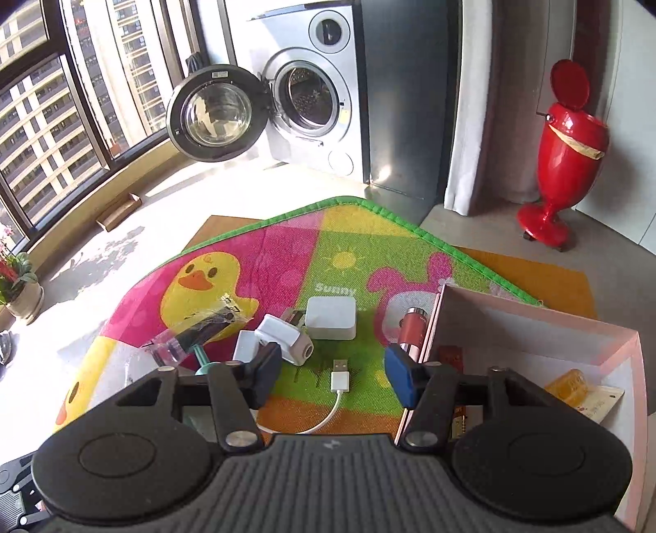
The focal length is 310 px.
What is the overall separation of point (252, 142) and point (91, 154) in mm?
1152

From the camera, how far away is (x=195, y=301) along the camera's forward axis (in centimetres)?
31.1

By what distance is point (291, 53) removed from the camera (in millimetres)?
1018

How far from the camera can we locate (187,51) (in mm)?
1356

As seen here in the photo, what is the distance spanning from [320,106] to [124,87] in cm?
137.8

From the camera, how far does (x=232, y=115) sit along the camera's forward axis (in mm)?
1371

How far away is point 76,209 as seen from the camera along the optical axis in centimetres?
132.2

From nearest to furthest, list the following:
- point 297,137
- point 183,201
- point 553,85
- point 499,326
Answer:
point 499,326, point 553,85, point 297,137, point 183,201

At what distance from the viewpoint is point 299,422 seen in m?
0.225

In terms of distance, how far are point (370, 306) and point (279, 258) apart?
119 mm

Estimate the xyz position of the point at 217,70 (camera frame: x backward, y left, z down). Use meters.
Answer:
(-1.059, 0.514, -0.917)

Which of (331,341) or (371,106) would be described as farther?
(371,106)

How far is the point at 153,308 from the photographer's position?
0.308 meters

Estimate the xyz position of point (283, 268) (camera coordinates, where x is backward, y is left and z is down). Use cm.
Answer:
(-33.3, 5.4, -0.9)

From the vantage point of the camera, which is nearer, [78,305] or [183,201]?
[78,305]

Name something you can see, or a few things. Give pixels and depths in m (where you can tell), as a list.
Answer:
- bright play mat (312, 246): 0.349 m
- white USB cable (339, 388)
- white adapter (283, 338)
- pink-red cylinder (412, 332): 0.249 m
- white square charger (331, 318): 0.260 m

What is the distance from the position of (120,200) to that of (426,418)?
2087 mm

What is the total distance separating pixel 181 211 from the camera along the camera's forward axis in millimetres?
1417
